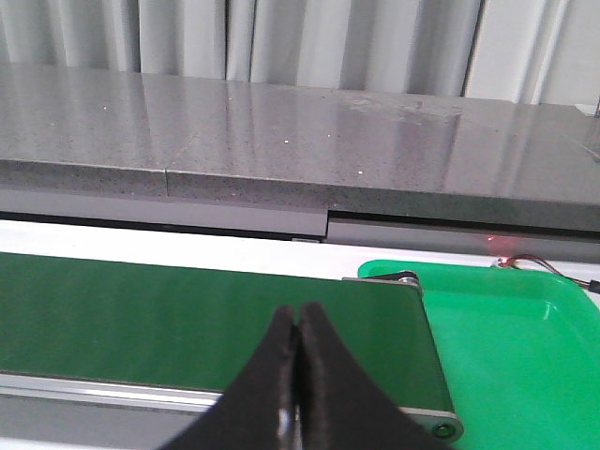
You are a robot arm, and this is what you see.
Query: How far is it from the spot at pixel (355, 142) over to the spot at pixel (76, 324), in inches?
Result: 21.1 in.
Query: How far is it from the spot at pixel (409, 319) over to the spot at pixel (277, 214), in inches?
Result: 11.1 in.
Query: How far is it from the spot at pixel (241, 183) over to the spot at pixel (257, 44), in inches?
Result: 22.9 in.
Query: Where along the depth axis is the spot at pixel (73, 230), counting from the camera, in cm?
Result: 64.3 cm.
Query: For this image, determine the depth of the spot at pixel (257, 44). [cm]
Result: 107.9 cm.
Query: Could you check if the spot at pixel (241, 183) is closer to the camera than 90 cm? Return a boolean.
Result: True
